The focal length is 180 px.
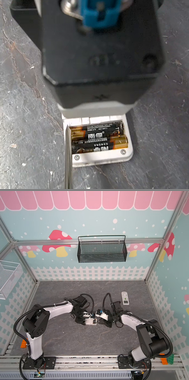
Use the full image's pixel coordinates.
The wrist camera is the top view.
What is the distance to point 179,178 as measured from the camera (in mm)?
157

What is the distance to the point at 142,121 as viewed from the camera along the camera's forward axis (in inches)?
6.85

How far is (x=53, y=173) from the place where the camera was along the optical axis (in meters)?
0.152

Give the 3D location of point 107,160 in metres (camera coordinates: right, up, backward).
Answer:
(0.009, -0.050, -0.151)

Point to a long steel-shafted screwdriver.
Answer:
(68, 170)

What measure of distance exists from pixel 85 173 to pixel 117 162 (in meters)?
0.028

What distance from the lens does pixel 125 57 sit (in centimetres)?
4.7

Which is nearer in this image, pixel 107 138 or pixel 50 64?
pixel 50 64

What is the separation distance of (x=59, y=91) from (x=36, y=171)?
0.128 m

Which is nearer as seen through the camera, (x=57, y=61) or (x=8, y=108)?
(x=57, y=61)

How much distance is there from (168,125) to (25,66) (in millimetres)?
150

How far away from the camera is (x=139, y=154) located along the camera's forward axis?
0.162 m

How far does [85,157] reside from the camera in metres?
0.147

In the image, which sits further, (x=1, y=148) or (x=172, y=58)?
(x=172, y=58)

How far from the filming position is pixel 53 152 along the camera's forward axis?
0.520 ft

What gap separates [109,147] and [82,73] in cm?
11.5

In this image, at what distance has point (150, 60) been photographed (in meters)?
0.048

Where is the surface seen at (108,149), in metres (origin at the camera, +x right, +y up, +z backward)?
(0.010, -0.041, -0.150)
